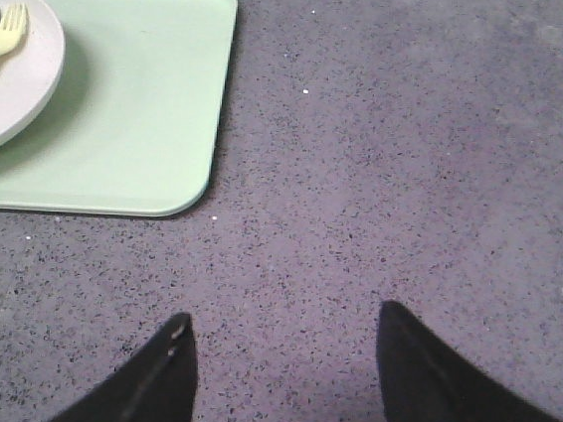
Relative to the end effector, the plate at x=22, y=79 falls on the left.
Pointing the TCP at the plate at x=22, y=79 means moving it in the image up.
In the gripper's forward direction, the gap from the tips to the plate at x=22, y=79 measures 13 in.
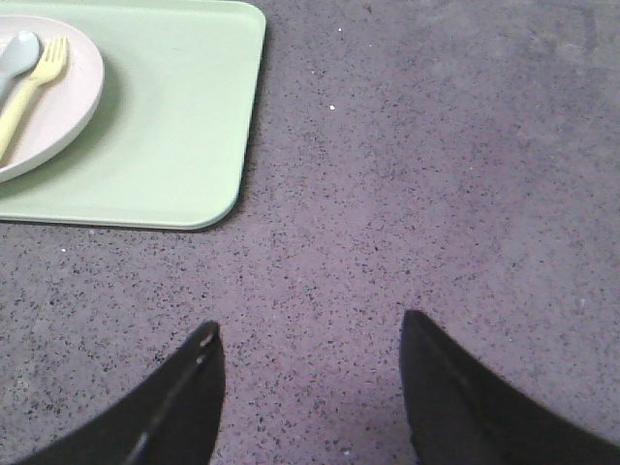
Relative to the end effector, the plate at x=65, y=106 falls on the left.
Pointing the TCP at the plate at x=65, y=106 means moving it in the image up.
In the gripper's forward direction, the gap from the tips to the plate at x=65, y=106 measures 12 in.
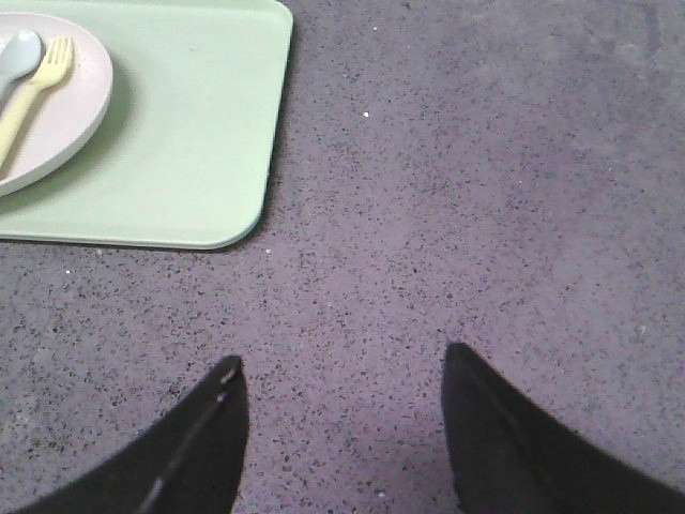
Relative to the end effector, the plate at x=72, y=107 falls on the left.
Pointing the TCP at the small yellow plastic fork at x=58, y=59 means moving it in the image up.
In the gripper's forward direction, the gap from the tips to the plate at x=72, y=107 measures 13 in.
